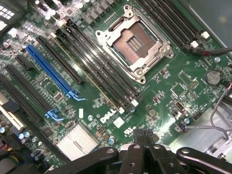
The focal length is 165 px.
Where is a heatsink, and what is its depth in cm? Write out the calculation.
Pixel: (77, 140)
Edges: (65, 155), (88, 133)
Size in pixels = sqrt((88 - 65)^2 + (155 - 133)^2) = 32 px
Real size: about 4.5 cm
Depth = focal length * real size / size in pixels = 165 * 4.5 / 32 = 23.2 cm
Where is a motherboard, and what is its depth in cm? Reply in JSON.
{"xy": [167, 80], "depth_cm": 24.3}
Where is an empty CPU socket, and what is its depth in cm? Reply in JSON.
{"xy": [133, 45], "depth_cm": 24.0}
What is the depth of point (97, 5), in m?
0.241
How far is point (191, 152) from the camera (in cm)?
9.9
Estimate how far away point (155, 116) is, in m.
0.243
